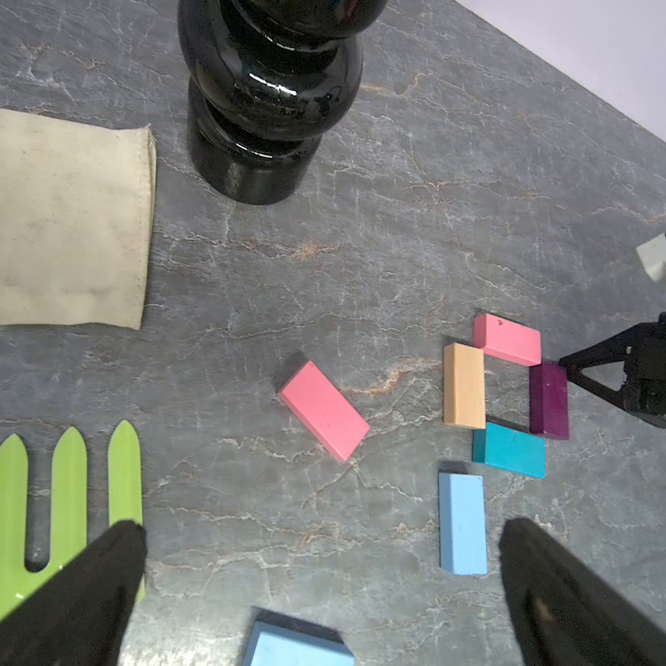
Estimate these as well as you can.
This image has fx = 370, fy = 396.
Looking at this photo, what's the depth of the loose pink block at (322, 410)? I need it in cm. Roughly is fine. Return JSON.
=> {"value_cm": 24}
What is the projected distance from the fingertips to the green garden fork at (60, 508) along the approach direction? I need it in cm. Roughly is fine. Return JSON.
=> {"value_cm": 7}
